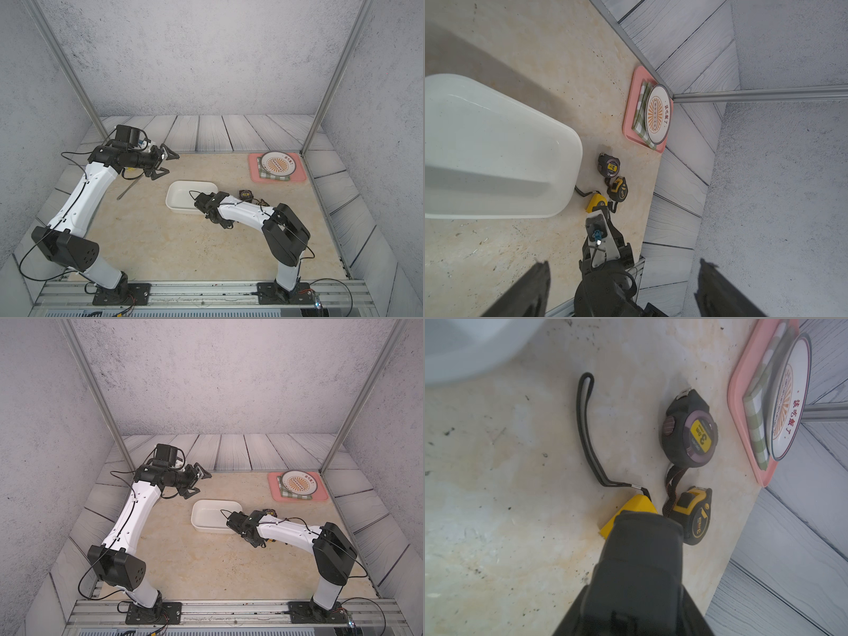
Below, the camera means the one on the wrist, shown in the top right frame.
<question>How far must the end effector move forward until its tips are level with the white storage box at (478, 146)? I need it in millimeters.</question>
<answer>209</answer>
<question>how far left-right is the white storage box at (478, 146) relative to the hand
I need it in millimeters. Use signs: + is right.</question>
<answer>-222</answer>
